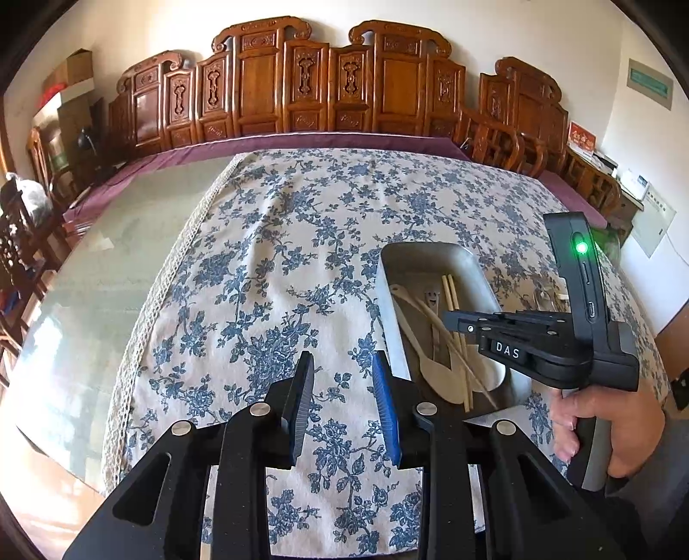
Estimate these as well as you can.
the surface at (x=208, y=187) camera distance (cm) ... 50.2
estimated depth of the surface at (x=549, y=277) (cm) ... 36.6
estimated 3D distance, the surface at (x=549, y=277) to the surface at (x=385, y=290) (cm) ... 33.8
closest to lens, the surface at (x=248, y=169) or the surface at (x=127, y=313) ... surface at (x=127, y=313)
less depth (the surface at (x=385, y=290) vs the surface at (x=420, y=84)) ... surface at (x=385, y=290)
the surface at (x=226, y=108) z distance from camera (cm) ... 102.2
